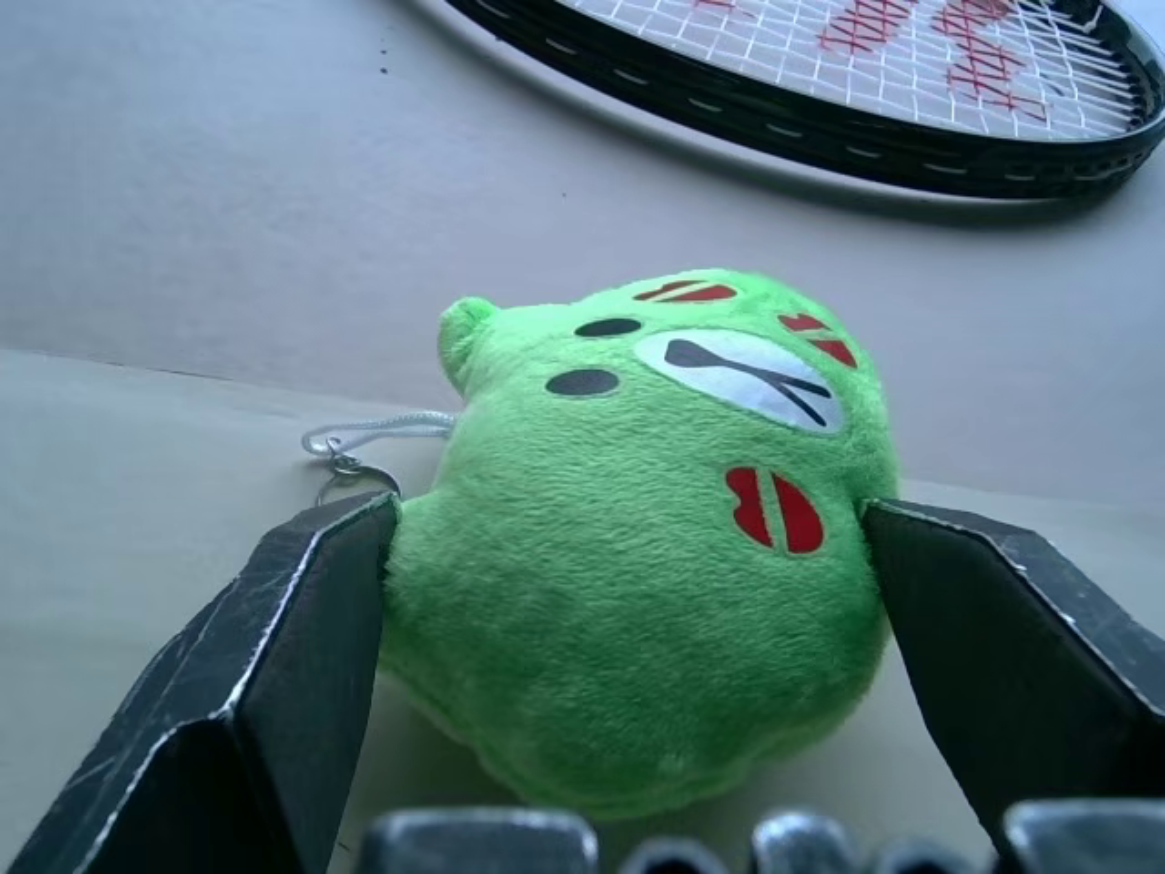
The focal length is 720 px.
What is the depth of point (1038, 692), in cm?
6.7
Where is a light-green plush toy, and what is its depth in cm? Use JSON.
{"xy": [648, 527], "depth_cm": 8.5}
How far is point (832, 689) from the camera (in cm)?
8.8
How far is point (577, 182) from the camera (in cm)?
21.9
